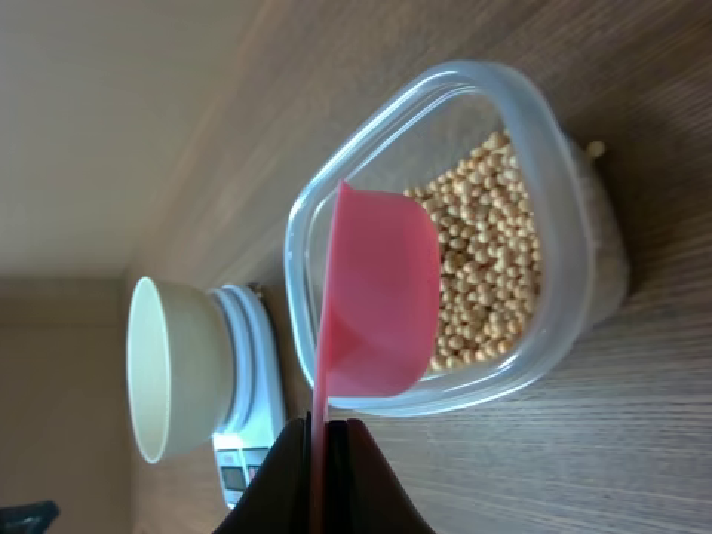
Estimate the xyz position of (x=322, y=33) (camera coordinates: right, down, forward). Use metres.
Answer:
(-0.027, -0.184, 0.377)

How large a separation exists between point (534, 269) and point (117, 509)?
1151 mm

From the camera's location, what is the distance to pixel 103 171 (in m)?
0.709

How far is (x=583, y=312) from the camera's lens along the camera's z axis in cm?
13.8

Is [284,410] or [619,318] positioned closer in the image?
[619,318]

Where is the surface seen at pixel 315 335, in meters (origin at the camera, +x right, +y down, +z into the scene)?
(-0.022, 0.036, 0.252)

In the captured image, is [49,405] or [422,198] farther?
[49,405]

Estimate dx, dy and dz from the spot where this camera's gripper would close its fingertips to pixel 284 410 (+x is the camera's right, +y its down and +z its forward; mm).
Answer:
(-56, 88, 315)

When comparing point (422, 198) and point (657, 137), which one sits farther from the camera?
point (422, 198)

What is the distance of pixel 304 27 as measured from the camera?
0.402 meters

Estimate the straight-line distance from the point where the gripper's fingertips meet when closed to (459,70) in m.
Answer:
0.129

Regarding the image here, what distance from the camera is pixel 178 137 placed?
2.186 feet

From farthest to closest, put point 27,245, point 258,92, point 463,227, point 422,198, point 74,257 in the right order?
point 74,257 > point 27,245 > point 258,92 > point 422,198 > point 463,227

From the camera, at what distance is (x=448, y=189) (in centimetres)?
23.0

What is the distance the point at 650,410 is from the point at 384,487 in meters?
0.159

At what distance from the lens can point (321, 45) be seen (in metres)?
0.379

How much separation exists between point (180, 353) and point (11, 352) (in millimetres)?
889

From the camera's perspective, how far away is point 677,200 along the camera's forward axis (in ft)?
0.581

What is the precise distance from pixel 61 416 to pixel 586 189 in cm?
118.3

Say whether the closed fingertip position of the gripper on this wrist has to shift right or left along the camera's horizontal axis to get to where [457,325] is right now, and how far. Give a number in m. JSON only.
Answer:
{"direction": "right", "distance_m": 0.051}

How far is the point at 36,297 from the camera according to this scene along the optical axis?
1.053 m

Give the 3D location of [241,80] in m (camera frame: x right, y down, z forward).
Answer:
(-0.126, -0.204, 0.518)

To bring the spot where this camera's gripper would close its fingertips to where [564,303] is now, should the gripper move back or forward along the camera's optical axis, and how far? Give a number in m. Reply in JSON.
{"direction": "forward", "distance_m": 0.044}

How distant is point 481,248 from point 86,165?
667 millimetres

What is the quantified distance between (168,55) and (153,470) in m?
0.703

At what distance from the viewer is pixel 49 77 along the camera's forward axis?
0.515 m

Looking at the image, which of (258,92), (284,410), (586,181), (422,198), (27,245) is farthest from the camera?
(27,245)
